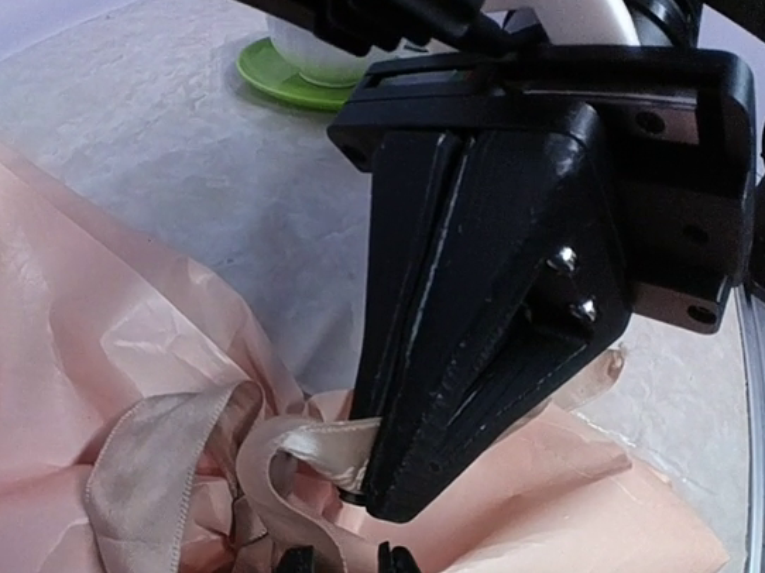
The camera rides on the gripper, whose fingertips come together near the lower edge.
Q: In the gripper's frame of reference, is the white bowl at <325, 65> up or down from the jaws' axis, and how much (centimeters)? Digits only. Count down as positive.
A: -10.8
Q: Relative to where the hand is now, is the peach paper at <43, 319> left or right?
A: left
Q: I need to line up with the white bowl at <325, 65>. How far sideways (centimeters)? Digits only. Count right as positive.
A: -1.0
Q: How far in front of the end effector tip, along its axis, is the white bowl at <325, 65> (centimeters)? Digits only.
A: 32.2
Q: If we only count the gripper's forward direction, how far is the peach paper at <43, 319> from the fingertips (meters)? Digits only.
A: 0.052
